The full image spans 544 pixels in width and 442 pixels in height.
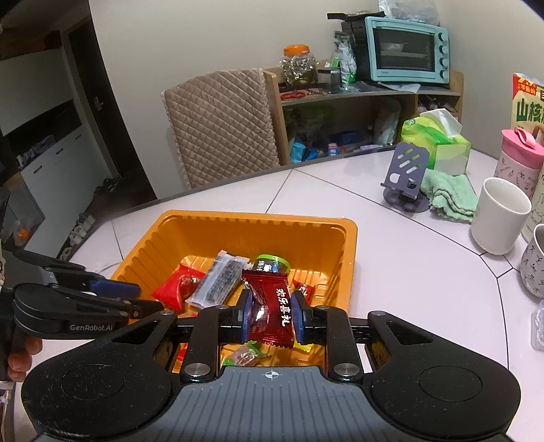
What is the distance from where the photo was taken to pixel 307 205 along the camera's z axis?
422 mm

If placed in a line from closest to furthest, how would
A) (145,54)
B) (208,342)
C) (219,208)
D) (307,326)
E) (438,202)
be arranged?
(208,342), (307,326), (438,202), (219,208), (145,54)

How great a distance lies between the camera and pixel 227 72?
86.0cm

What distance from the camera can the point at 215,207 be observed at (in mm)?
468

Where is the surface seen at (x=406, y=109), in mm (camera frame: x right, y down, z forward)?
(591, -552, 908)

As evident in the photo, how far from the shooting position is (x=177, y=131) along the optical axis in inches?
37.89

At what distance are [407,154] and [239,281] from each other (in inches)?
12.23

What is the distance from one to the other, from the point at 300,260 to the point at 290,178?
23.6 cm

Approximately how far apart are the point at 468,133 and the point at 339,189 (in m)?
1.016

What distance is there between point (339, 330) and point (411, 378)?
32 millimetres

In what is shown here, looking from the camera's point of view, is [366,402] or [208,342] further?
[208,342]

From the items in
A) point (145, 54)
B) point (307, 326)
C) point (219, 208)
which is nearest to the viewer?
point (307, 326)

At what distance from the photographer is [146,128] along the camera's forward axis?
1.138 m

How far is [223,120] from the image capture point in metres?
0.971

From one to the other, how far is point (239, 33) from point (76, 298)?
1.236 metres

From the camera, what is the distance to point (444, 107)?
893mm

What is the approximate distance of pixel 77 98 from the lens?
192.6 centimetres

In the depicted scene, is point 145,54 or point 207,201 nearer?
point 207,201

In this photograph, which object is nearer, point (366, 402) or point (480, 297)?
point (366, 402)

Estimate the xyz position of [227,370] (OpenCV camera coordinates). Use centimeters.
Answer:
(-1.2, 3.4, 5.8)

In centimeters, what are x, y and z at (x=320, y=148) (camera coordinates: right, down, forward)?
(21.4, -39.0, 108.8)

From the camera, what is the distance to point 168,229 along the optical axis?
35.3 cm

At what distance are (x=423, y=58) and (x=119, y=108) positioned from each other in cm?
150.6
